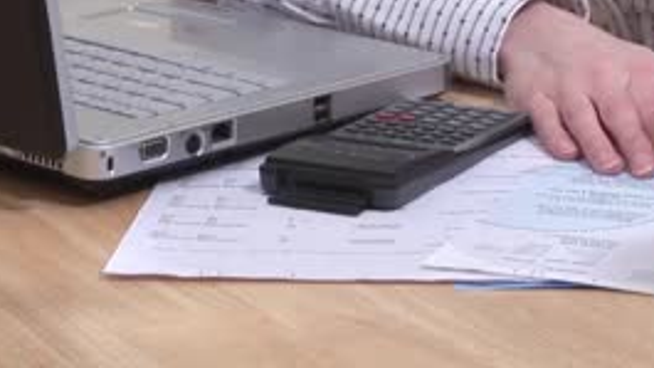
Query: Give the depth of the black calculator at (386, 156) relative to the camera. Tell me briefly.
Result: Roughly 4.3ft from the viewpoint.
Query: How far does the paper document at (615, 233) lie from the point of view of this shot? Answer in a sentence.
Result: I'd say 4.1ft.
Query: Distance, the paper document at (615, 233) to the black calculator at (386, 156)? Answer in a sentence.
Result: I get 0.4ft.
